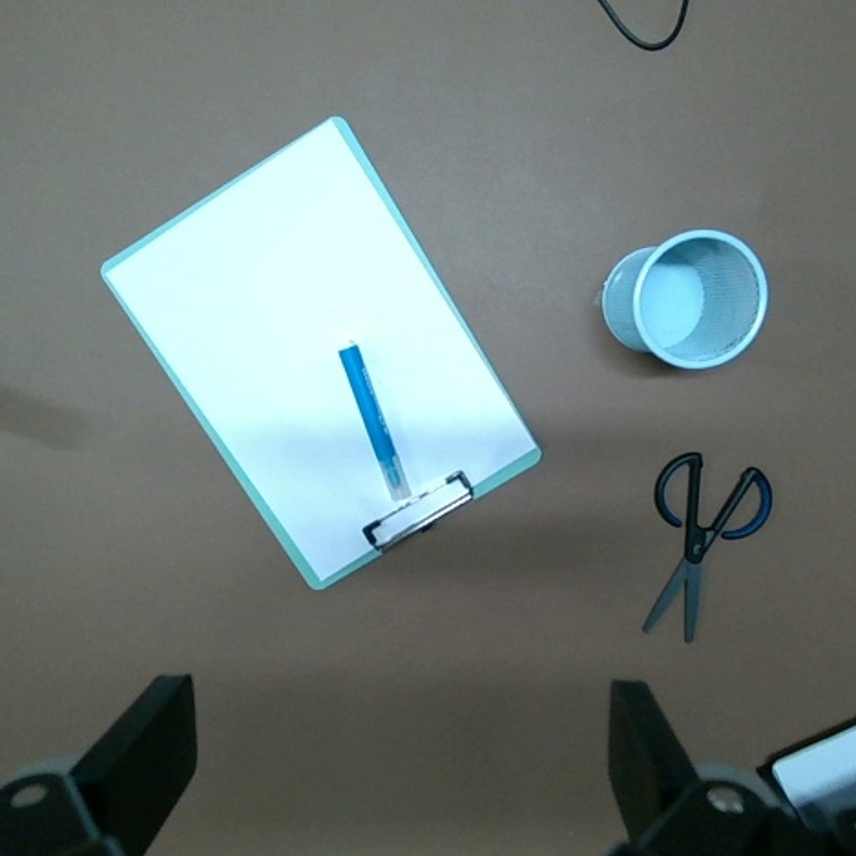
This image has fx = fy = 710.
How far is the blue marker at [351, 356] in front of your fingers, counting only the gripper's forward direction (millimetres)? around 392mm
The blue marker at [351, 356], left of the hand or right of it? left
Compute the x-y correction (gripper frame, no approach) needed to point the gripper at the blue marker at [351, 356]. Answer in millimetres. left: 65mm; up: 80mm
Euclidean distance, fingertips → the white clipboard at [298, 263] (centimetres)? around 44.3cm
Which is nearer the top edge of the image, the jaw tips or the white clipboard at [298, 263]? the white clipboard at [298, 263]
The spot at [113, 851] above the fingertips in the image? no
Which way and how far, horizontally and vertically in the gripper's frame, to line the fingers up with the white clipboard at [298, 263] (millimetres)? left: 107mm; up: 152mm
